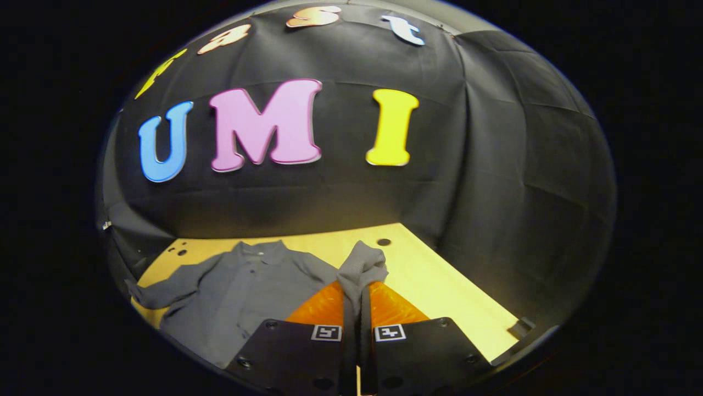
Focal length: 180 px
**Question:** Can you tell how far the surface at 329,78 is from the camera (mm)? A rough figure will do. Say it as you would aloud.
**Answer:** Four hundred thirty-eight millimetres

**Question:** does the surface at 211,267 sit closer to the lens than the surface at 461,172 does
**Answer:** Yes

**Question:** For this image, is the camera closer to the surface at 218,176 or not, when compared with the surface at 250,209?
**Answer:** Yes

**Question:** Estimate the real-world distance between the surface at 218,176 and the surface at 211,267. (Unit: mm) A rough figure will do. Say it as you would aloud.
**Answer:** Three hundred forty-eight millimetres

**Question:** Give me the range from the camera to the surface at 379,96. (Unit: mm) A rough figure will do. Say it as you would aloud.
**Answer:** Five hundred four millimetres

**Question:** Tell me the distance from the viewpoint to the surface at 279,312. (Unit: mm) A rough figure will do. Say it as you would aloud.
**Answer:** Two hundred eighty-three millimetres

